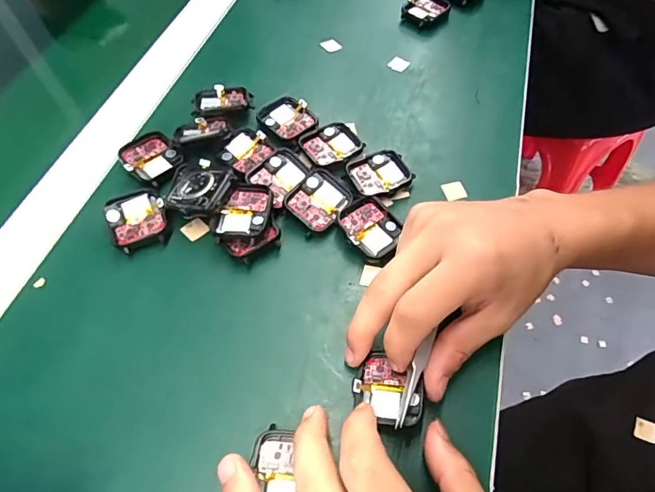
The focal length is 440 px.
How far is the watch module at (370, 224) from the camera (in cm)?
30.0
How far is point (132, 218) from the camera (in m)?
0.294
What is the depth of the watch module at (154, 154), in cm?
32.6
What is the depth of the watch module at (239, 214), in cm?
29.6
